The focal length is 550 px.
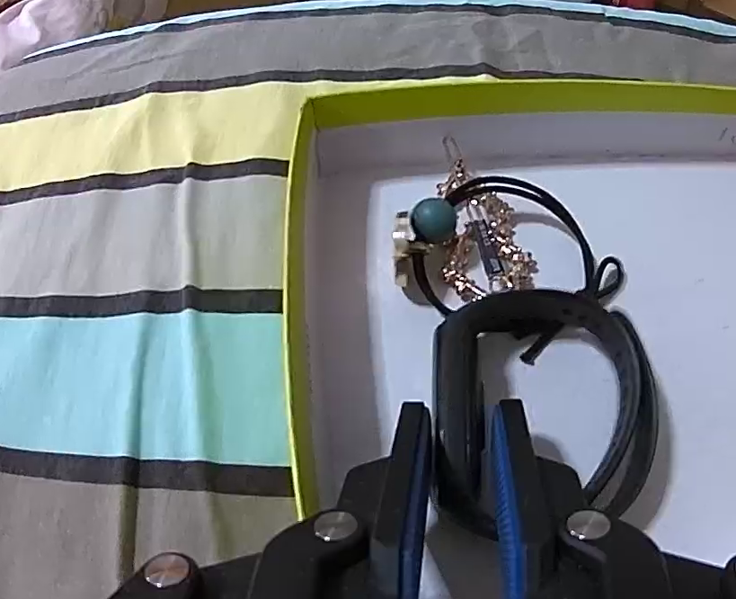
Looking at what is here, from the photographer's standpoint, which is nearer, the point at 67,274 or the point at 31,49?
the point at 67,274

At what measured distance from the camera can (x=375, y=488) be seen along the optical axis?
9.0cm

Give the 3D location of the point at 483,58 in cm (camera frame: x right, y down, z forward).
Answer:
(4.6, -10.1, 21.1)

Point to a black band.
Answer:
[611,368]

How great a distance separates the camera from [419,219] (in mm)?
148

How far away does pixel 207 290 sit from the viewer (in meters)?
0.161

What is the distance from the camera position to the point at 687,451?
12.6 centimetres

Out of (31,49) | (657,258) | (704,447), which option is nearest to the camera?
(704,447)

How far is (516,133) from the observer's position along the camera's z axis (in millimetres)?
170

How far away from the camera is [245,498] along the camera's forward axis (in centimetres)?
13.0

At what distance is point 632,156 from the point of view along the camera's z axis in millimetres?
178

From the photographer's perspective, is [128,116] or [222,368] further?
[128,116]

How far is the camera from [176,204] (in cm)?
17.9

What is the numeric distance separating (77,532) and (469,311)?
0.398 ft

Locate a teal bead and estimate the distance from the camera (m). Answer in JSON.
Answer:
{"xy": [436, 219], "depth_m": 0.148}

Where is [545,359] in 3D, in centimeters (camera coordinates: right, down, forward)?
(4.7, 1.6, 14.2)

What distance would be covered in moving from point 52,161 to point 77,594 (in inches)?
6.37

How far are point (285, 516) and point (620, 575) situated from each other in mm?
87

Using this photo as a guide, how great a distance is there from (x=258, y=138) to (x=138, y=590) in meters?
0.161
